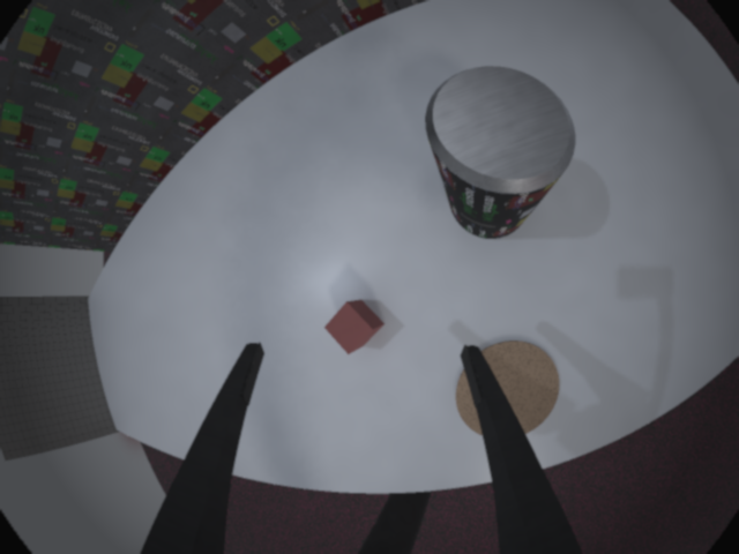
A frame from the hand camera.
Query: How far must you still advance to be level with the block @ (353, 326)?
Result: Around 72 millimetres
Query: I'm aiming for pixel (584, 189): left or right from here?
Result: Right
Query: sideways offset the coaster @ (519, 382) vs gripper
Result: 123 millimetres to the right
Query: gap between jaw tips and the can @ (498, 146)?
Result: Around 103 millimetres
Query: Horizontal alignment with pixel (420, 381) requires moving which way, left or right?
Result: Right
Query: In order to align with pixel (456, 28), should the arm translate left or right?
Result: Right
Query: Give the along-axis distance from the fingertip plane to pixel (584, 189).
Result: Around 101 millimetres
